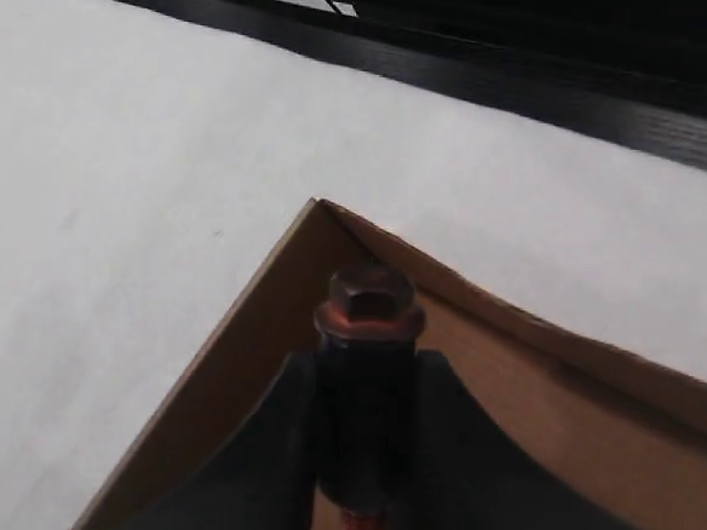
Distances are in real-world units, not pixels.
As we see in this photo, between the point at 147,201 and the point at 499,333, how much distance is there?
0.641 feet

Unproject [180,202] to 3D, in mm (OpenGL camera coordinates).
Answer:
(-85, 31, -292)

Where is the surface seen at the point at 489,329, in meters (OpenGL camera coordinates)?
(0.046, -0.022, -0.198)

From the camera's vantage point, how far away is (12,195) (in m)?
0.357

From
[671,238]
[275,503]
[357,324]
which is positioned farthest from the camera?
[671,238]

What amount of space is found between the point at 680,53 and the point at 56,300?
0.300m

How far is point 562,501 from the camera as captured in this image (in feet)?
0.228

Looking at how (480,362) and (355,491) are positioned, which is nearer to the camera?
(355,491)

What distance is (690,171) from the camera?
0.637 ft

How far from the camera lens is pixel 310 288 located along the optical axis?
202mm

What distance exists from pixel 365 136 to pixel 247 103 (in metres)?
0.079

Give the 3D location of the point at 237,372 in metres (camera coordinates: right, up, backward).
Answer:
(-0.038, -0.035, -0.199)

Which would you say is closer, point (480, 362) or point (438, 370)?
point (438, 370)

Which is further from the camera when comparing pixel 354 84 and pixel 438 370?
pixel 354 84

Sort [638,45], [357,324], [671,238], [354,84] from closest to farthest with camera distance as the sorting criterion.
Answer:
[357,324] < [671,238] < [638,45] < [354,84]

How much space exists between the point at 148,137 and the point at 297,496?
294mm

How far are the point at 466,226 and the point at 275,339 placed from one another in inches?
3.20

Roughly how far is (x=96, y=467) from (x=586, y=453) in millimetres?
185

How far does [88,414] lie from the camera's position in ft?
0.844

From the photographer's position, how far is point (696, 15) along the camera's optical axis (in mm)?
229

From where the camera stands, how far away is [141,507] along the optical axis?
19.4 cm

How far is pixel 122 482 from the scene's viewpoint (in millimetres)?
186

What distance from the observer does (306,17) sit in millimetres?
315
